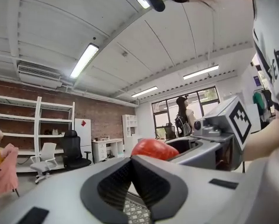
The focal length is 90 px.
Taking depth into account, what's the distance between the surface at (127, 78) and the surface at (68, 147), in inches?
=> roughly 101.4 inches
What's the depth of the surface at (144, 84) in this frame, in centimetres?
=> roughly 298.5 centimetres
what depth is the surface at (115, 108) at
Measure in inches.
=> roughly 156.7 inches
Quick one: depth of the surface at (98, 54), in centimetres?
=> roughly 147.5 centimetres
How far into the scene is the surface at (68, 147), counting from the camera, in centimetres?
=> roughly 148.0 centimetres
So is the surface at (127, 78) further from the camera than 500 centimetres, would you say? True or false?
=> false
